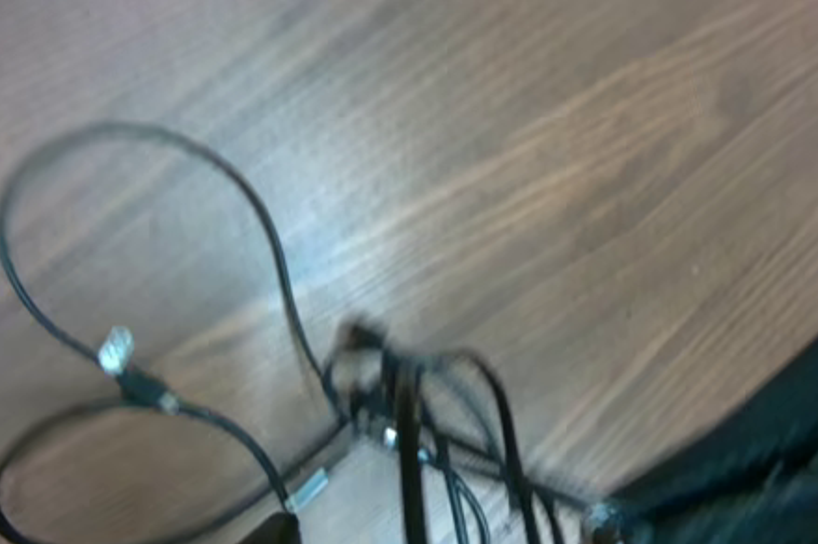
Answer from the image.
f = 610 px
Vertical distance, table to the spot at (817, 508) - 266 mm
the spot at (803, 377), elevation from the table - 256 mm
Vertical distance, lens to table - 341 mm
